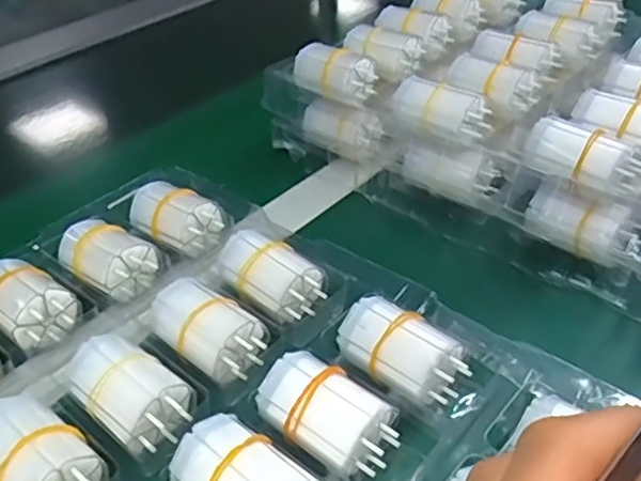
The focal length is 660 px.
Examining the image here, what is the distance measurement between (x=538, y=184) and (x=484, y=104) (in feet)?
0.225

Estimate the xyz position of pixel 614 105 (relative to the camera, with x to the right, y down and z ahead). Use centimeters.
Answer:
(18.4, -8.4, 41.3)

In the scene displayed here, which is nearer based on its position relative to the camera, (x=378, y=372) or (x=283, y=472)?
(x=283, y=472)

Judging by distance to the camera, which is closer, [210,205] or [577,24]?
[210,205]

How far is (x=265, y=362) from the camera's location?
1.133ft

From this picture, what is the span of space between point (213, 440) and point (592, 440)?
187 mm

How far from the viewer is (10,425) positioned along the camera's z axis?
0.999 feet

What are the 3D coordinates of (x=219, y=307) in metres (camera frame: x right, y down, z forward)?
(-0.053, 0.035, 0.348)

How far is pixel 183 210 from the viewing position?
0.417 m

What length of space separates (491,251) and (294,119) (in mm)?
180

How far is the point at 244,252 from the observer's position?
385mm

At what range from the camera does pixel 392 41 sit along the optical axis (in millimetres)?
505

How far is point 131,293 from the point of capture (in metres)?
0.393

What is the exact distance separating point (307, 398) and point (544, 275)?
178 mm

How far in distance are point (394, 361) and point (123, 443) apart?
0.133 m

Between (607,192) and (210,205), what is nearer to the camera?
(607,192)

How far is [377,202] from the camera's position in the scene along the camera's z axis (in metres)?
0.468

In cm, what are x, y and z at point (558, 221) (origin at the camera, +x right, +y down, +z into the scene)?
(14.5, -1.1, 40.4)

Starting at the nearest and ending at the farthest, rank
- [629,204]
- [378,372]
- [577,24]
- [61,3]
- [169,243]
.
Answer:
[378,372]
[629,204]
[169,243]
[577,24]
[61,3]

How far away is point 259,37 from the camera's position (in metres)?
1.572

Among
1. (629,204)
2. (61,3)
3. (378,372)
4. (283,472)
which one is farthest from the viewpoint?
(61,3)

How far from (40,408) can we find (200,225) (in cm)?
14.7

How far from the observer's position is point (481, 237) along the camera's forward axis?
0.430m
